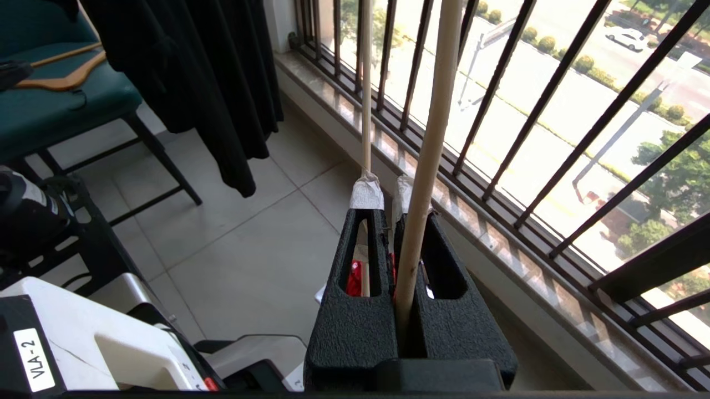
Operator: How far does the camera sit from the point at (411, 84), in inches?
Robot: Close to 43.7 in.
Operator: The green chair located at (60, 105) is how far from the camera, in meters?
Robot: About 0.942 m.
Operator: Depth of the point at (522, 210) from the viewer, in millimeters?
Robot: The camera is 1077 mm from the point at (522, 210).
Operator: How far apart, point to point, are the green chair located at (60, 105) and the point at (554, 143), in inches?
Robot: I'd say 49.5 in.
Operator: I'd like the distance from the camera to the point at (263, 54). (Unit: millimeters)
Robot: 871 mm from the camera.
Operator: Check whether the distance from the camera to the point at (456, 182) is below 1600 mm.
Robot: Yes
